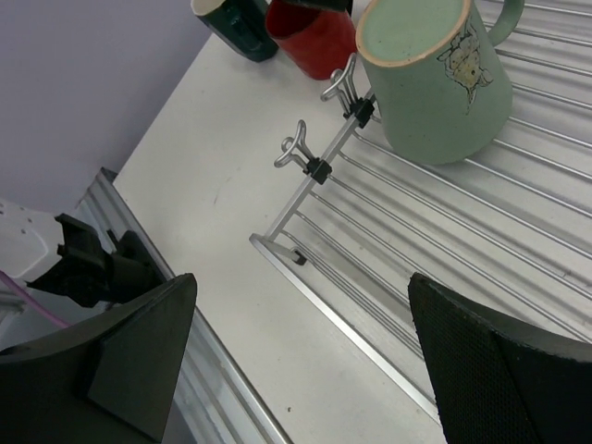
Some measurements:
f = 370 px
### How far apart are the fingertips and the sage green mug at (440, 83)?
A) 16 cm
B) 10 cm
A

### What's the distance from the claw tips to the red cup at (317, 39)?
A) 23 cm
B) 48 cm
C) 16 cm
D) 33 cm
D

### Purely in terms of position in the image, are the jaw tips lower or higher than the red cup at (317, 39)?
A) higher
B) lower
B

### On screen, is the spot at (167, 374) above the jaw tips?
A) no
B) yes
A

